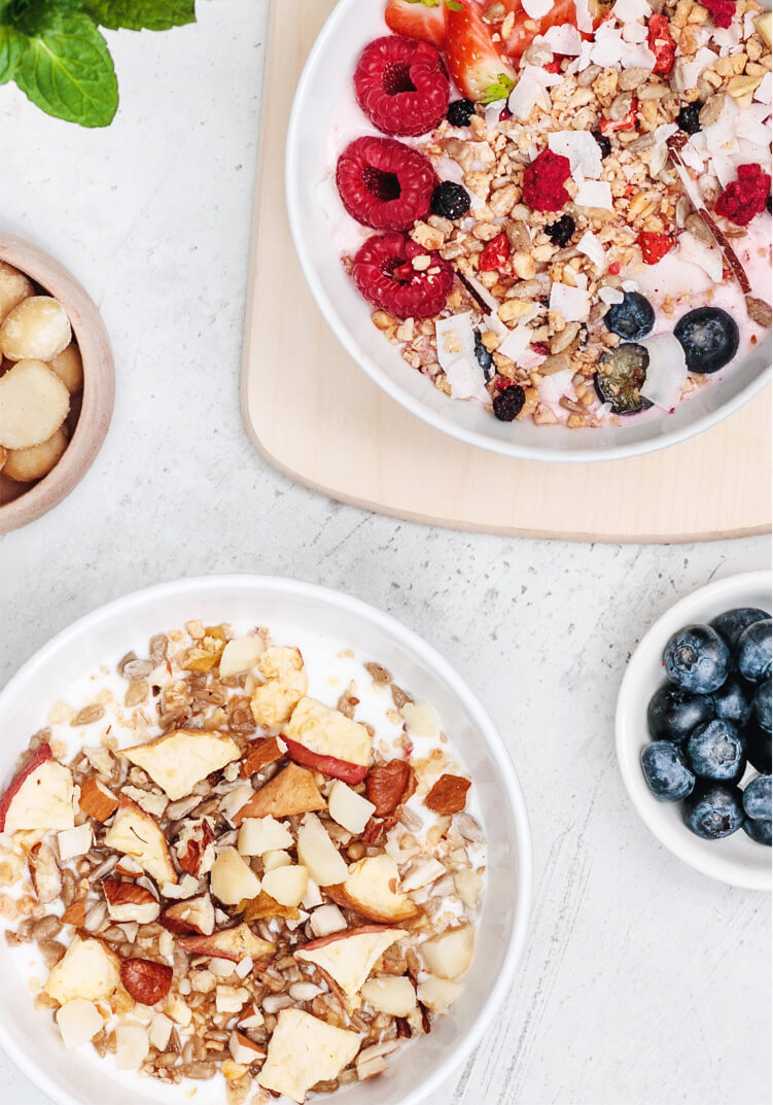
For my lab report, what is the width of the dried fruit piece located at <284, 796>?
1.2 cm
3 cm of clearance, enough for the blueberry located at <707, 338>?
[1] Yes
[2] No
[1]
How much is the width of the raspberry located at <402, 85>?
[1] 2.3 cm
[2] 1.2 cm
[1]
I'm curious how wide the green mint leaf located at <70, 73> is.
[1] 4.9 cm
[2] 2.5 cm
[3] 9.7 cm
[2]
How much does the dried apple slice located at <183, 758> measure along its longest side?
2.9 cm
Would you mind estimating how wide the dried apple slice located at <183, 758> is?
1.7 cm
